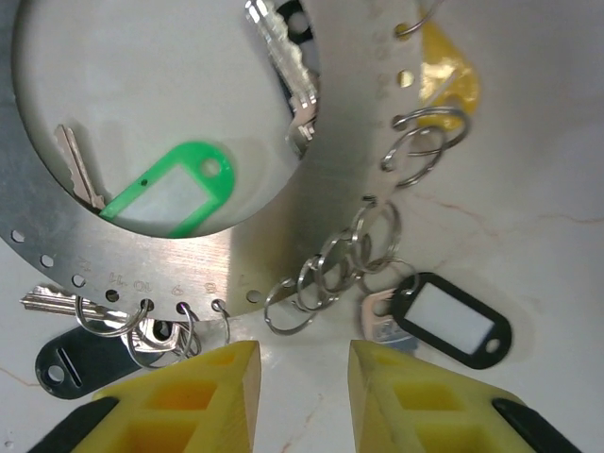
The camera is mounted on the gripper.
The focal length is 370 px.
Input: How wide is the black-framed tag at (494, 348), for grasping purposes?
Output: Approximately 2.2 centimetres.
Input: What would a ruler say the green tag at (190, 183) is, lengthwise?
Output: Looks like 3.7 centimetres.
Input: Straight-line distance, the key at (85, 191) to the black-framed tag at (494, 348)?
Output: Best guess: 14.6 centimetres.
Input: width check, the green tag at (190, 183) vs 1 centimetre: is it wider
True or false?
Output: True.
